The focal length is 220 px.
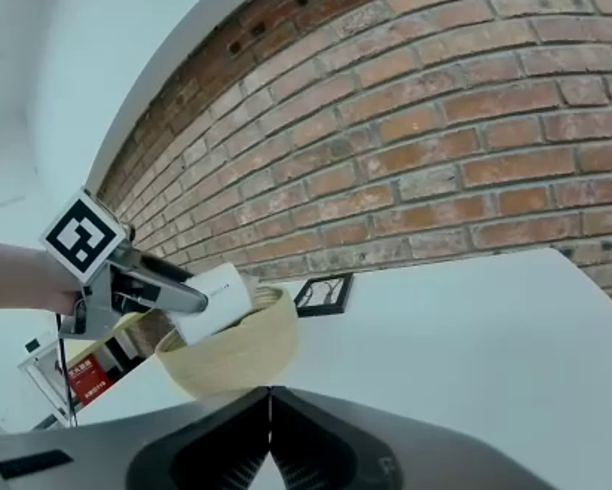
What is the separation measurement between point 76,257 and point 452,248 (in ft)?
1.896

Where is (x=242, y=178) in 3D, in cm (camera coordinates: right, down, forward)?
(-16.5, -18.1, 58.8)

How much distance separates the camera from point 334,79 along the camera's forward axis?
0.427m

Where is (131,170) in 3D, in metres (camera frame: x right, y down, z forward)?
(-0.732, -0.357, 0.796)

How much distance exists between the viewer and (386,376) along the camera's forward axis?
21.7 cm

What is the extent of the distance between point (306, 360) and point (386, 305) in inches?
6.44

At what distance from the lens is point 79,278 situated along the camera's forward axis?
144 mm

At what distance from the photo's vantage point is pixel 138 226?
2.943ft

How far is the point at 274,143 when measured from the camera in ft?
1.714

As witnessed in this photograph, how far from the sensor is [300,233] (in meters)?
0.565

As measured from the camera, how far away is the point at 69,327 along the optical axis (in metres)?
0.156

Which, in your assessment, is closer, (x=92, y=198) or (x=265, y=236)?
(x=92, y=198)

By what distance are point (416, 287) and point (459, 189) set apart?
0.204m

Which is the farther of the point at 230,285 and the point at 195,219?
the point at 195,219

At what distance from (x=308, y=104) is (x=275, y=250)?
0.362 m

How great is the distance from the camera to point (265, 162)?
54.7 centimetres

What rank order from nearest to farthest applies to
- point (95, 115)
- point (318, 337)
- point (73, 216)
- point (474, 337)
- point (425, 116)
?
point (73, 216)
point (474, 337)
point (318, 337)
point (425, 116)
point (95, 115)

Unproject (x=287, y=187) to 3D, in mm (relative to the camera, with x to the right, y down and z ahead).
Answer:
(-43, -139, 544)

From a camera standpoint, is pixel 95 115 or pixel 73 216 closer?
pixel 73 216

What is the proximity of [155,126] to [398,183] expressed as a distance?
0.797 meters

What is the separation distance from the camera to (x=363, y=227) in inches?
19.56

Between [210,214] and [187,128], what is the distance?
280mm

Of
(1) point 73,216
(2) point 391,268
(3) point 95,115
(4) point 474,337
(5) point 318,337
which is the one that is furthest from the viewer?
(3) point 95,115
